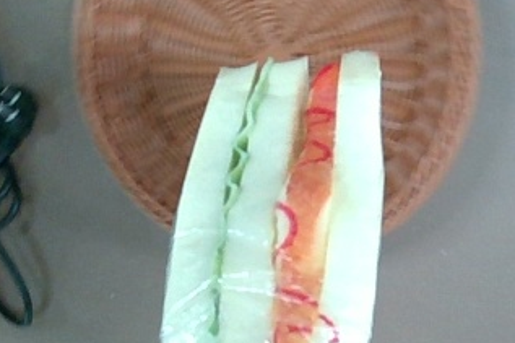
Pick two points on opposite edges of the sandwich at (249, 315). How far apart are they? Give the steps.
Physical size ≈ 4.8 cm
Edge pixels: (163, 308), (371, 327)
Size in the image = √((371 - 163)² + (327 - 308)²) = 209 px
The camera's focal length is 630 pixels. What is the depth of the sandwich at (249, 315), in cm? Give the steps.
Depth = focal length · physical size / size in the image = 630 · 4.8 / 209 = 14.5 cm
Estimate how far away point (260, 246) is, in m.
0.150
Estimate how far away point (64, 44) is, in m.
0.526
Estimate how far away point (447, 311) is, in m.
0.520
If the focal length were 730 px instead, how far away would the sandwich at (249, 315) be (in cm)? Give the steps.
Depth = focal length · physical size / size in the image = 730 · 4.8 / 209 = 16.8 cm
